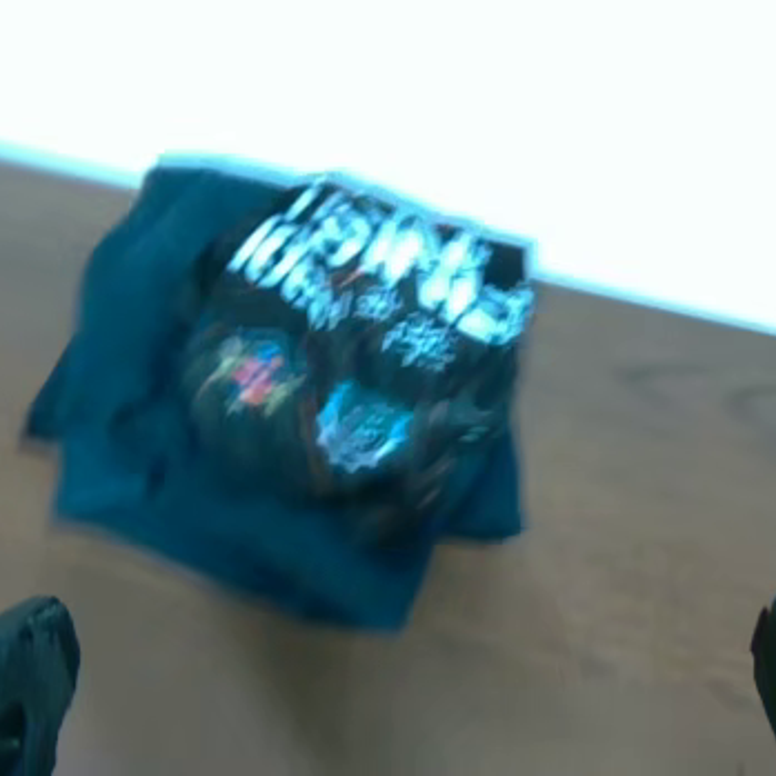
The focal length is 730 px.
How far does the cloth at pixel (283,432) sit from the gripper fingertips, in m? Answer in a sentence.

I'd put it at 0.304 metres.

How far does the blue garment at pixel (283,543) sit from the gripper fingertips, in m? Answer in a sentence.

I'd put it at 0.336 metres.

